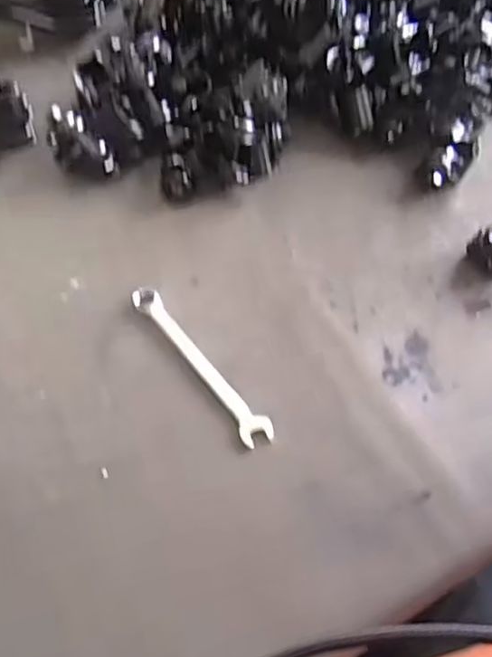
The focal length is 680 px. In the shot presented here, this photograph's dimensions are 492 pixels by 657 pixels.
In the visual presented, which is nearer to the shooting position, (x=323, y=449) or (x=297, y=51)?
(x=323, y=449)

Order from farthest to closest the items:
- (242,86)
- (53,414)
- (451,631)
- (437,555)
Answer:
(242,86)
(53,414)
(437,555)
(451,631)

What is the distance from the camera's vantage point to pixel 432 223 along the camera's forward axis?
0.614m

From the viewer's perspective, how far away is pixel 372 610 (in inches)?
18.49

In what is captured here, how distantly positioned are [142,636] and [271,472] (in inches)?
5.87

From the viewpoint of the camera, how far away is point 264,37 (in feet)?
2.155

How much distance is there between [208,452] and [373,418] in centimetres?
13.2

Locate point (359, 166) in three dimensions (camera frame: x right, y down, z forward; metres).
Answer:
(0.106, -0.148, 0.636)

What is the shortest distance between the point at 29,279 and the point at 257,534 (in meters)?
0.291

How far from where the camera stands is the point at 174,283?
59.1cm

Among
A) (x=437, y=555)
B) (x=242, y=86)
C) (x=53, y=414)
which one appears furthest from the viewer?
(x=242, y=86)

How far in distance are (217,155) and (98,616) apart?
1.258 ft

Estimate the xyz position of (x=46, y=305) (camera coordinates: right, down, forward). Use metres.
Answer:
(-0.165, -0.017, 0.593)

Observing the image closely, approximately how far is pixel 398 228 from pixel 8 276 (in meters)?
0.340

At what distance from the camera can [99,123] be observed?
0.652 metres

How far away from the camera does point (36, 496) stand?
52.0cm

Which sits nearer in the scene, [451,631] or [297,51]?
[451,631]

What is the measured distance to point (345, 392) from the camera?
1.754 ft

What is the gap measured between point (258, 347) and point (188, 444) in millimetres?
97

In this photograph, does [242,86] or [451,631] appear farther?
[242,86]

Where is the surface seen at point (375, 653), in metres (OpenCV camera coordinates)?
(0.114, 0.285, 0.567)

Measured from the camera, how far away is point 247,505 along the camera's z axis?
20.13 inches

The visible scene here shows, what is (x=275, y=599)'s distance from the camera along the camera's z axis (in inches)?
19.06
